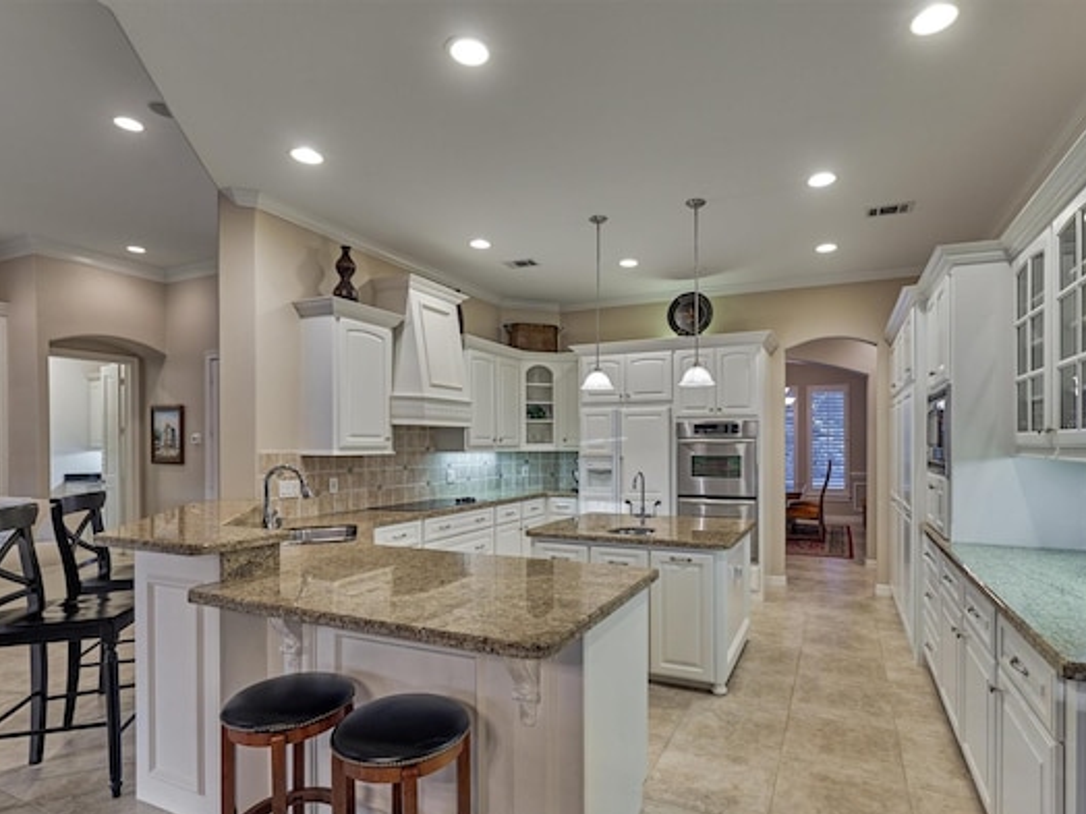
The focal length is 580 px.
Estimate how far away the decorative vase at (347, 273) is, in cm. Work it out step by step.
Opposite edges: (343, 244), (347, 299)
True size ≈ 38.0 cm
Size in pixels = √((347 − 343)² + (299 − 244)²) = 55 px
Depth = focal length × true size ÷ size in pixels = 580 × 38.0 ÷ 55 = 400.7 cm
